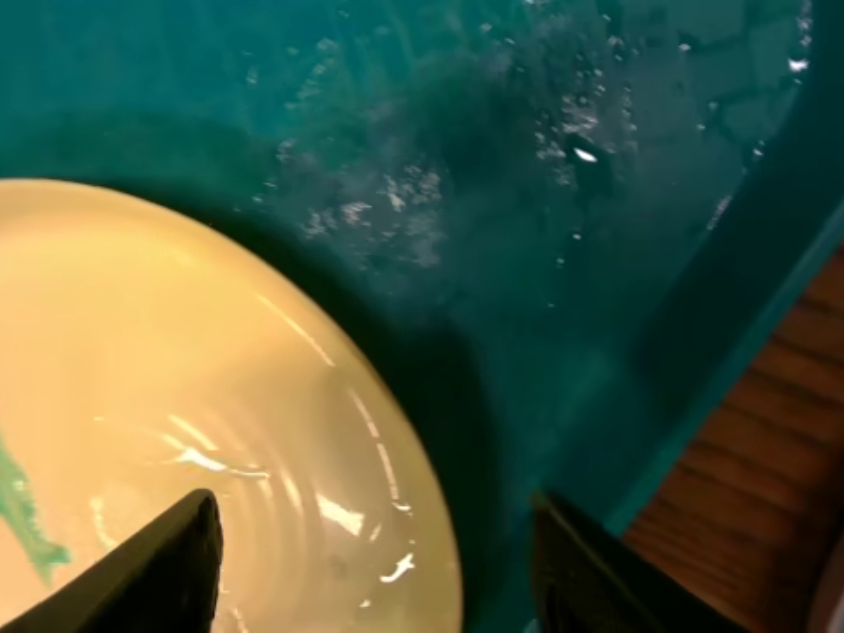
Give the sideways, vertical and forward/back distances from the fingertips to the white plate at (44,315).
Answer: It's 8.3 centimeters to the left, 1.1 centimeters up and 5.8 centimeters forward.
